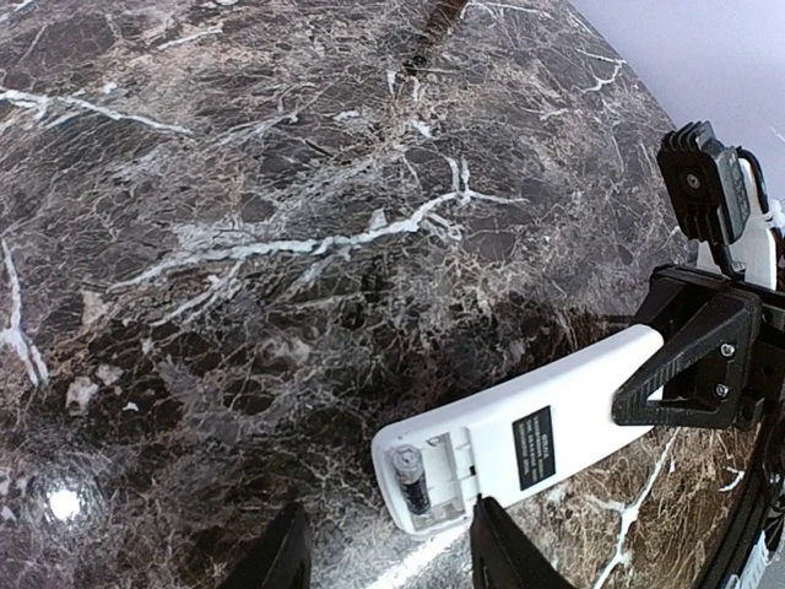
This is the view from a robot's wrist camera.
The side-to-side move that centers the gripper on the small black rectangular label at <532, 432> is 5 cm right.
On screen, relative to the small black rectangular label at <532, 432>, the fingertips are lower.
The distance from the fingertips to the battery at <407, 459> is 4 cm.
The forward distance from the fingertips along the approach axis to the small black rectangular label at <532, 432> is 5 cm.
